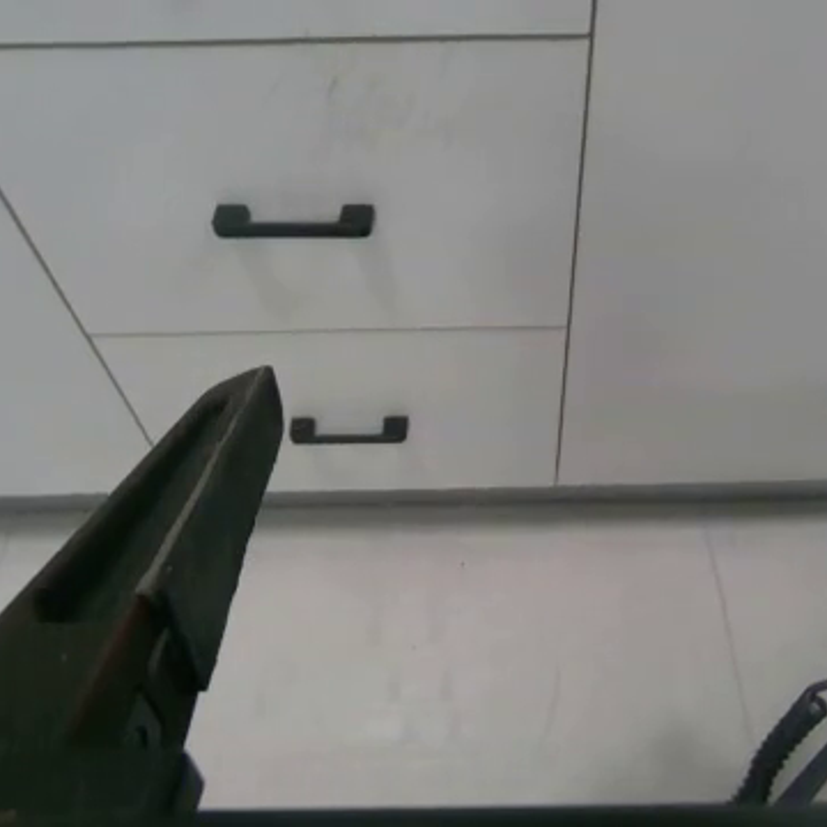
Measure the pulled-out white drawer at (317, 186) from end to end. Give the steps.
Real size ≈ 36.9 cm
Edges: (5, 192), (575, 182)
Size in pixels = √((575 - 5)² + (192 - 182)²) = 570 px
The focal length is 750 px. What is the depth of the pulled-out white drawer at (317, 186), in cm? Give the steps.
Depth = focal length × real size / size in pixels = 750 × 36.9 / 570 = 48.6 cm
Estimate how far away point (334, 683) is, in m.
0.739
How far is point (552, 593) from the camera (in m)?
0.801
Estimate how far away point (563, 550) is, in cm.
83.2
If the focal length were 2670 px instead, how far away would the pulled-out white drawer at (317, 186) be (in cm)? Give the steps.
Depth = focal length × real size / size in pixels = 2670 × 36.9 / 570 = 172.8 cm
